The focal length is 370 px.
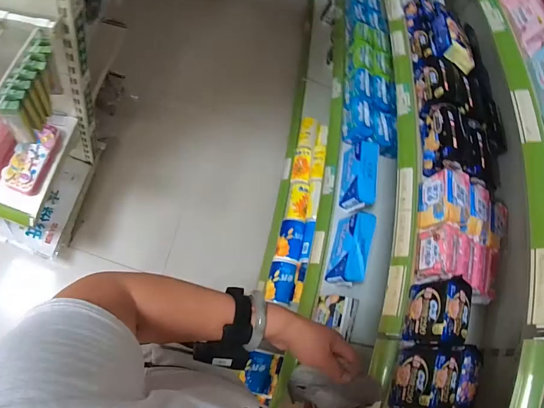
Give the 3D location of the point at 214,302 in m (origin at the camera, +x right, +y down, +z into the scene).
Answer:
(-0.061, 0.110, 0.392)

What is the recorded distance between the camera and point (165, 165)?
1455 mm

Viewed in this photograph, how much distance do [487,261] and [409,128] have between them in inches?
14.22

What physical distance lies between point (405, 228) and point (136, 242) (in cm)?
99.2

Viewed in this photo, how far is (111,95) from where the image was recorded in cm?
126.5

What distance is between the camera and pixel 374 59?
126.9 cm

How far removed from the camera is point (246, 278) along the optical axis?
4.679 ft

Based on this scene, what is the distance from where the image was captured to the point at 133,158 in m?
1.403

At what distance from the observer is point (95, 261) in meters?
1.244

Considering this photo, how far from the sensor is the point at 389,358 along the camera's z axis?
26.51 inches

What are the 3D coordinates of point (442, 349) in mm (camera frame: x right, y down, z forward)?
(324, 252, 574)

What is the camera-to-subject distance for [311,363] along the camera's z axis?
1.447 feet

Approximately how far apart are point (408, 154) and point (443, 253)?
27.1cm

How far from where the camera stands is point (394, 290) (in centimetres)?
71.3

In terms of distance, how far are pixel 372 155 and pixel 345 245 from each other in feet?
0.981

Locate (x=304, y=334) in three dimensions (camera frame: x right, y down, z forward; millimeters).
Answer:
(47, 159, 437)
